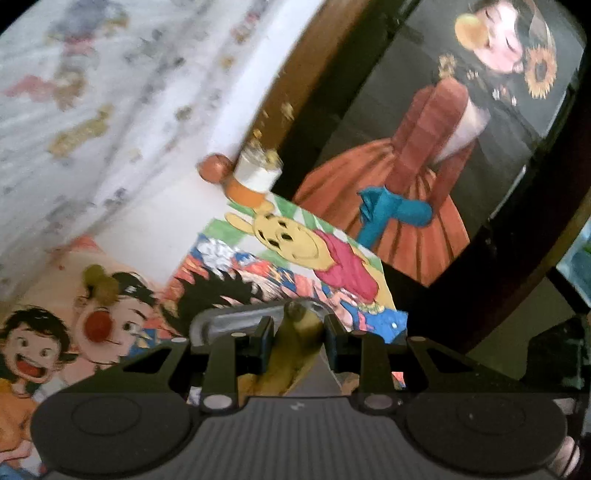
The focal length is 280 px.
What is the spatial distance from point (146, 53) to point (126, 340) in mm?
265

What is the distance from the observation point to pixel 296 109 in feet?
1.685

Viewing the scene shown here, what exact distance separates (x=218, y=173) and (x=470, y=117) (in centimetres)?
73.3

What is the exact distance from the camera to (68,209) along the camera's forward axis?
0.599 feet

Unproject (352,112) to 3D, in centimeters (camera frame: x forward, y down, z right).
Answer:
(68.7, -40.5, 15.4)

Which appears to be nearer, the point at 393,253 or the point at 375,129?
the point at 375,129

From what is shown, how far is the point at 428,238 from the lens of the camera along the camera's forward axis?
85.1 centimetres

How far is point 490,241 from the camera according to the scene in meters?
0.812

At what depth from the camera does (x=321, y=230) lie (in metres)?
0.606

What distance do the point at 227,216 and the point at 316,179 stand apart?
411mm

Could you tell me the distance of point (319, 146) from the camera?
29.65 inches

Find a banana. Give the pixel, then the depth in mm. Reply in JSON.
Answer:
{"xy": [292, 355], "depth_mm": 129}

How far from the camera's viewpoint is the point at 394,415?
0.175ft

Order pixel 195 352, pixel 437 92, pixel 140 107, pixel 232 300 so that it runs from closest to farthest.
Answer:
pixel 195 352 < pixel 140 107 < pixel 232 300 < pixel 437 92

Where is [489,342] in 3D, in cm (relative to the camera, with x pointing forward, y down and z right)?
(71.5, 28.6, 63.7)

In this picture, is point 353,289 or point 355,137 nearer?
point 353,289

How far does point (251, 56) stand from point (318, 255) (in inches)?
17.23

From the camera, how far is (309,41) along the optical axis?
0.430 metres
